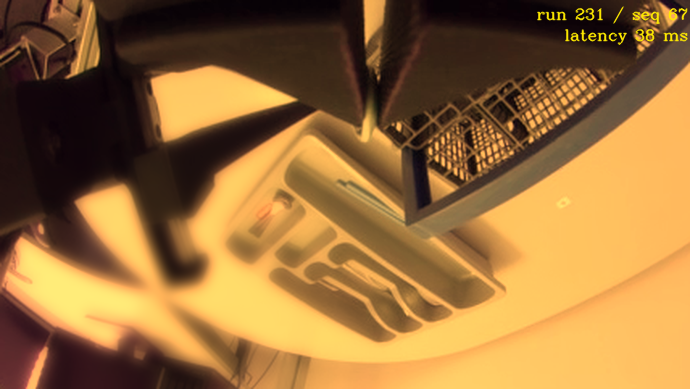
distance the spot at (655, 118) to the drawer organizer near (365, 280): 0.497m.
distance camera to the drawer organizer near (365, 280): 0.595m.
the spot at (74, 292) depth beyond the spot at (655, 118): 0.713m.
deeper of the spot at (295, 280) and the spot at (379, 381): The spot at (379, 381).
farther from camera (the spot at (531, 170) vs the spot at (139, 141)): The spot at (531, 170).
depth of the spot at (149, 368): 0.978m.
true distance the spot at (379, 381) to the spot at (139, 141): 0.981m.
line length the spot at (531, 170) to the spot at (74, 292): 1.420m.
